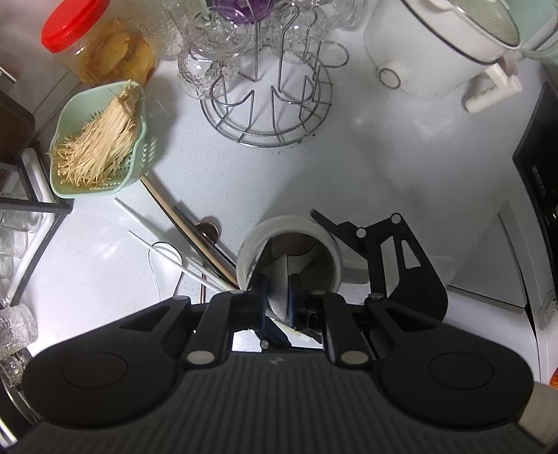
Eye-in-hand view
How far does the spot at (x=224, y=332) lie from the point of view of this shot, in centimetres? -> About 7.3 centimetres.
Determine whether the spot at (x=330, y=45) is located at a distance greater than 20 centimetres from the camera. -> Yes
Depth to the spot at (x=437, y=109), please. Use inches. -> That's 12.5 inches.
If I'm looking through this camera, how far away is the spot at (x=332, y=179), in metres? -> Approximately 0.307 metres.
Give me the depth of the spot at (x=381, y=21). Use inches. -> It's about 9.5 inches away.
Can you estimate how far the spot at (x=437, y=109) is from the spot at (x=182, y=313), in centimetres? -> approx 41.4 centimetres
